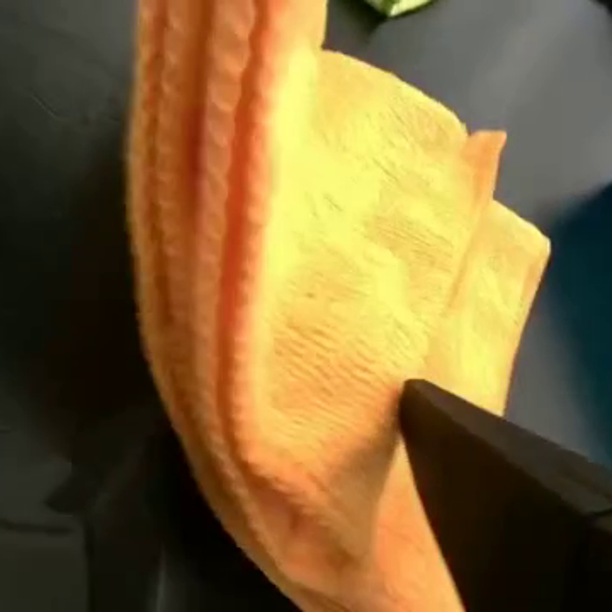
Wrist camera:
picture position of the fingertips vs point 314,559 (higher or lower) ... Higher.
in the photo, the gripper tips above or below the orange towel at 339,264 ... Below.
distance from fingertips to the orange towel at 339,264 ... 3.2cm.
